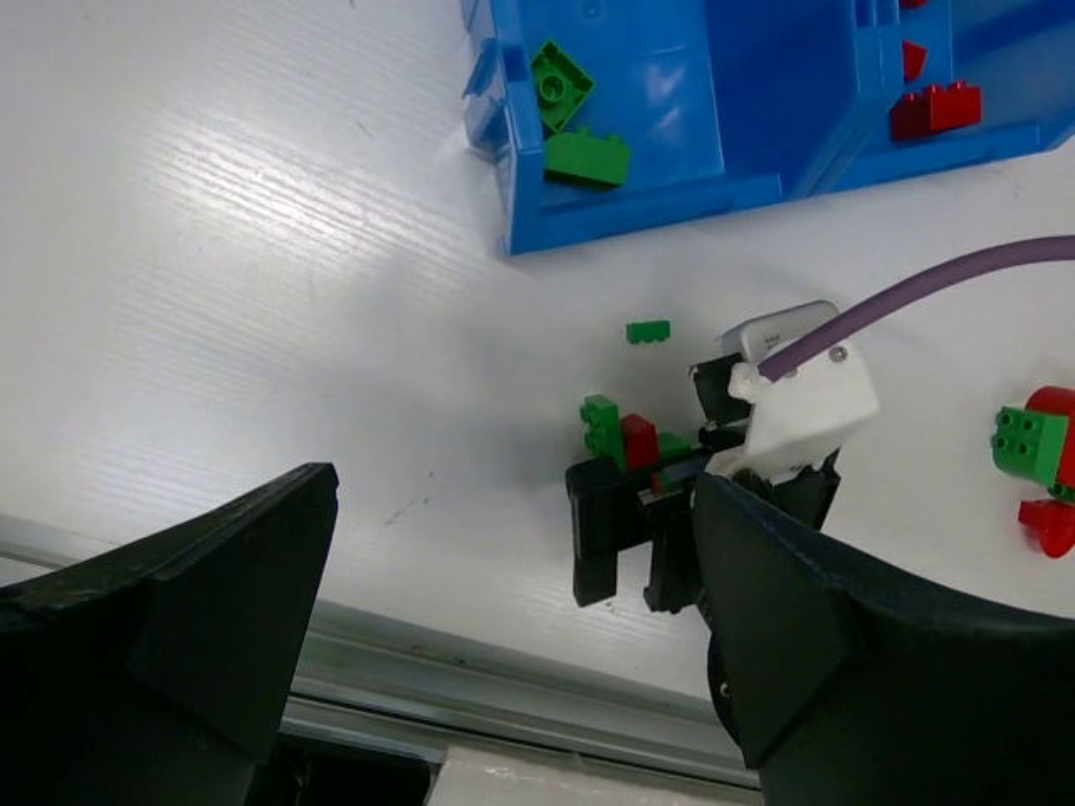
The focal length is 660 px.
1. Next: the blue bin near (744, 104) or the green lego near (1028, 440), which is closer to the camera?
blue bin
2. Quick check: width of the red lego near (934, 109)? (in cm) Just the number.
2.6
3. Straight-line distance, the green brick near (588, 160) to the red lego near (934, 109)? (in cm) Just the number.
19.7
